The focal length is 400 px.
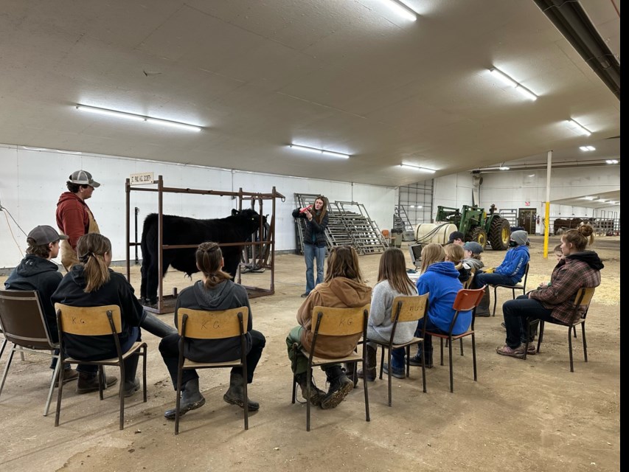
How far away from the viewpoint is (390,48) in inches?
236

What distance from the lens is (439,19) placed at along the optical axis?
5385 mm

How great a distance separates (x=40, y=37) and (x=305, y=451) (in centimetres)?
559

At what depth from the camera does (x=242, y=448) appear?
2.25m

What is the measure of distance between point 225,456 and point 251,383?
104 centimetres

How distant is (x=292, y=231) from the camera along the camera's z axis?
48.1 feet

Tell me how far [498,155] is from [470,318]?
1256cm

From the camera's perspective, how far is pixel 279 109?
26.7ft

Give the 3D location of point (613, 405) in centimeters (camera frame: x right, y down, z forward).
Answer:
(216, 123, 292)

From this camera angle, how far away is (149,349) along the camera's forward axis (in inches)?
159

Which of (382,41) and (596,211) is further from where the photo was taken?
(596,211)

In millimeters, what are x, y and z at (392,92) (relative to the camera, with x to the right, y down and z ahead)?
(1518, -2791, 7761)

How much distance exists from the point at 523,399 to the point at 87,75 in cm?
679

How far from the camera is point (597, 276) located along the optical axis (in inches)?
142

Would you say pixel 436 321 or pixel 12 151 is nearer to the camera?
pixel 436 321

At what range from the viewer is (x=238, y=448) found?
7.39 ft

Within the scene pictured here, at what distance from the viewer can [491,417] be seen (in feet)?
8.88

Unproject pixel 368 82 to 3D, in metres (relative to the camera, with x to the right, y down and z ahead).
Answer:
(0.97, -2.77, 7.21)

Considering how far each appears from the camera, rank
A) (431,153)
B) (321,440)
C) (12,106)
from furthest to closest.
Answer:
(431,153) > (12,106) > (321,440)

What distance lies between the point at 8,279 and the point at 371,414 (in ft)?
9.02

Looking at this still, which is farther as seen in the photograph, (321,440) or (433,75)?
(433,75)

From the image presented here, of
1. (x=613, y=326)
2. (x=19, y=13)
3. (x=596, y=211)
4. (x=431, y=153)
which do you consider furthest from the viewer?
(x=596, y=211)

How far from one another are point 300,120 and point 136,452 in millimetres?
7776
